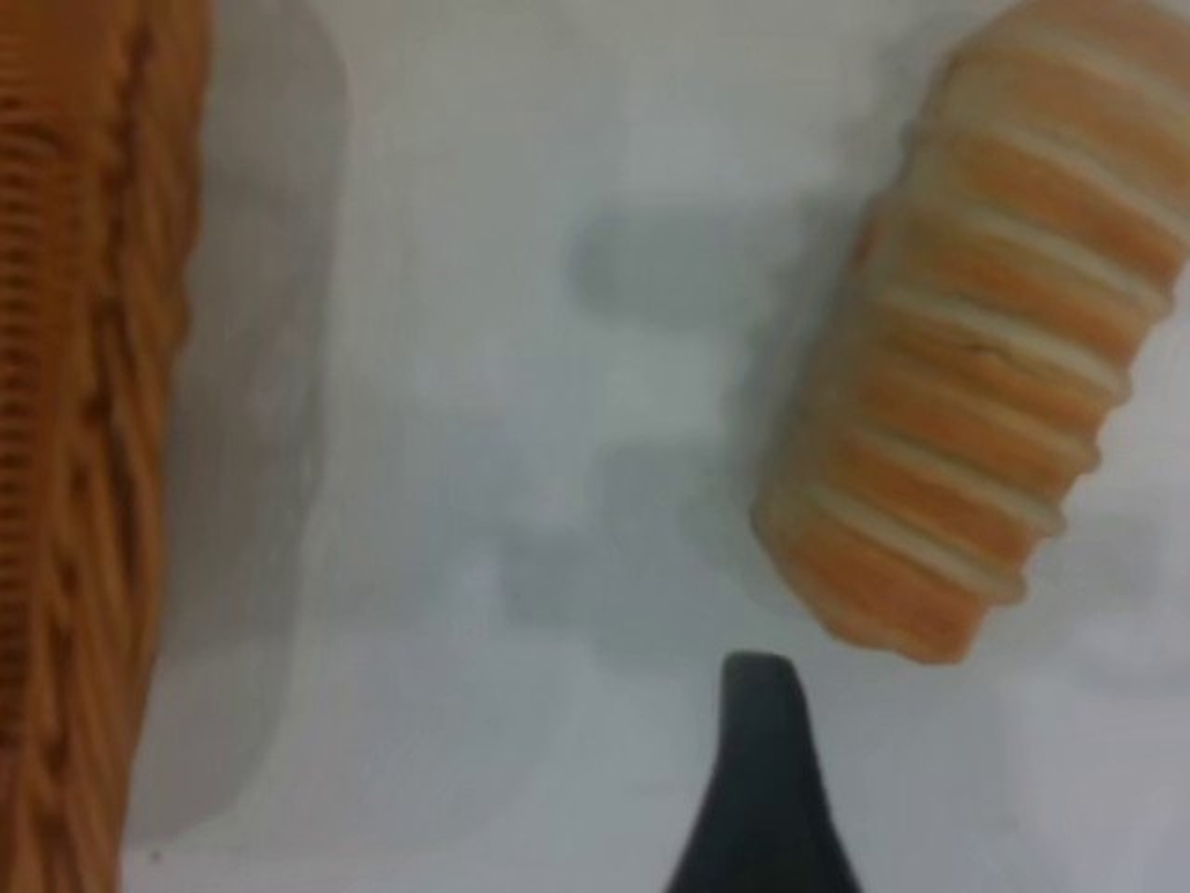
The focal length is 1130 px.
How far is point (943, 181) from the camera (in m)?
0.23
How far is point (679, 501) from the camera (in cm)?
26.6
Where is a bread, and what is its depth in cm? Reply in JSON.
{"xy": [986, 356], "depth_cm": 22.3}
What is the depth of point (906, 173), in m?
0.24
